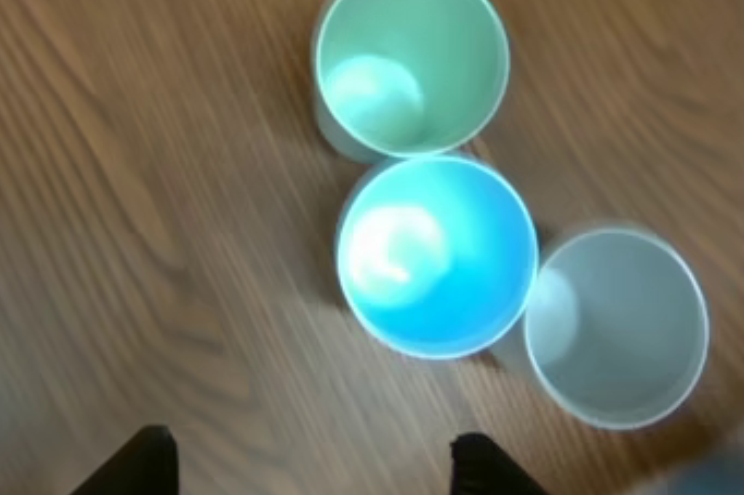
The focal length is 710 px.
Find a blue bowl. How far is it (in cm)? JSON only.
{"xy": [437, 236], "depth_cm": 33.6}
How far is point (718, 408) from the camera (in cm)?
36.5
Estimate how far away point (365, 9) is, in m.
0.297
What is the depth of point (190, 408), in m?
0.330
